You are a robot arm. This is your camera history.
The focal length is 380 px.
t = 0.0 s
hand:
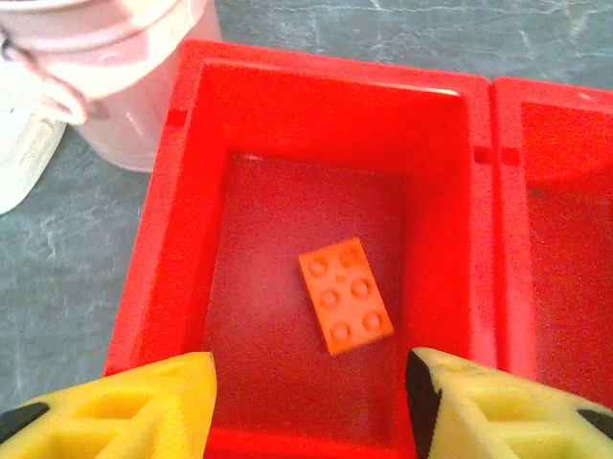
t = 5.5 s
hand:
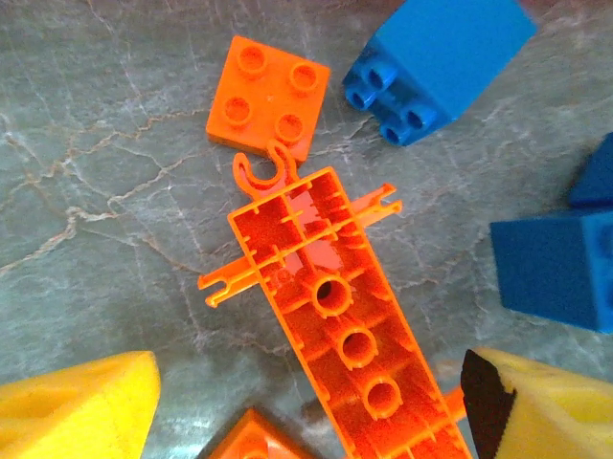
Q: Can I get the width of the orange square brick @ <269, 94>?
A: 3.1 cm.
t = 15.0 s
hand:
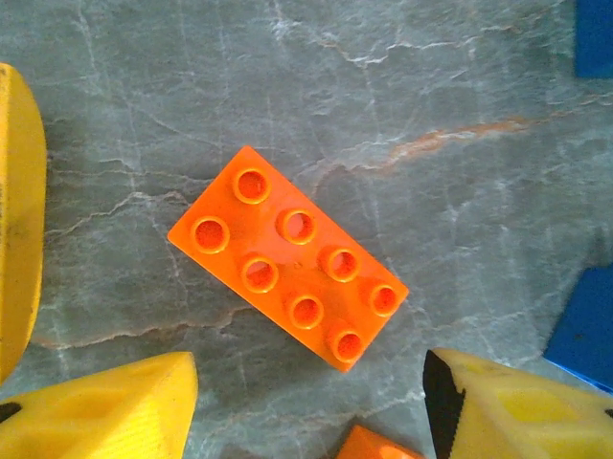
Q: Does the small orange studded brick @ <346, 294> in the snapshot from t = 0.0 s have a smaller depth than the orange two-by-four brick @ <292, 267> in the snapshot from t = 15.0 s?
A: No.
